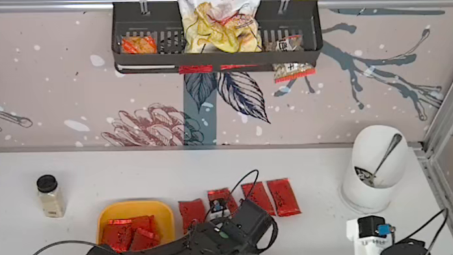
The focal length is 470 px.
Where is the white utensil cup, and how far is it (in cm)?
(377, 165), 105.4 cm
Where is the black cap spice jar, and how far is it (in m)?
(52, 199), 1.044 m
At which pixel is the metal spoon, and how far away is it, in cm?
(368, 178), 110.2 cm
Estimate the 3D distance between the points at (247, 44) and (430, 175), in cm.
64.1
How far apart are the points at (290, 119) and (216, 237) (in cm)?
59.6
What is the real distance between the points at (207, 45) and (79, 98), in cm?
41.2
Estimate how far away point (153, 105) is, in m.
1.190
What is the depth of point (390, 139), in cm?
103.3
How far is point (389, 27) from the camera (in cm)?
104.7
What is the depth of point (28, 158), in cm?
123.1
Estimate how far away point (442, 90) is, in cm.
117.7
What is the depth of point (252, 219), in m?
0.778
